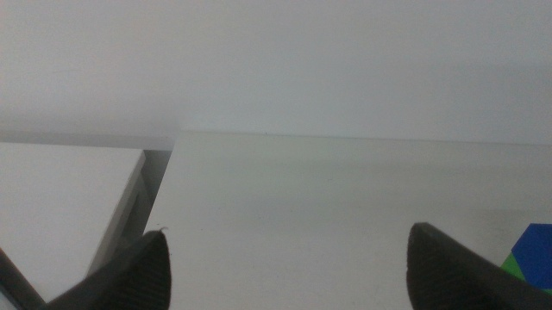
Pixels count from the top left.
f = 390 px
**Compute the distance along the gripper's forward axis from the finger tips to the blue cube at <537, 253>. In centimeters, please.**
Something like 24.5 cm.

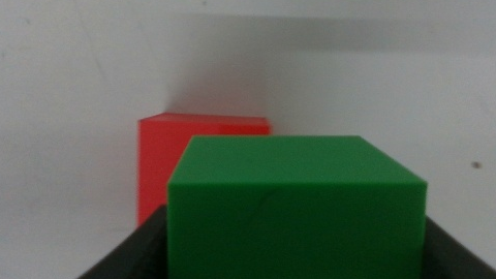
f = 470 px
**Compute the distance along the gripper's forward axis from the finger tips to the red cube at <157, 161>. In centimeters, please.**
Something like 7.6 cm.

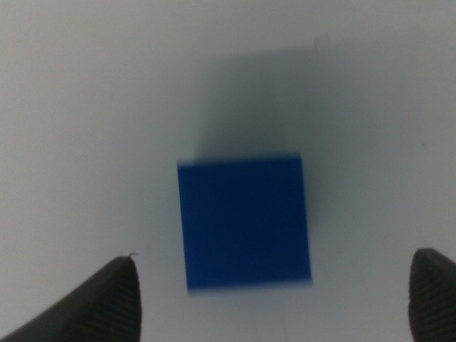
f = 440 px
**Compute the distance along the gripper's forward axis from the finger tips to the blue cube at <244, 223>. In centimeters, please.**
Something like 6.2 cm.

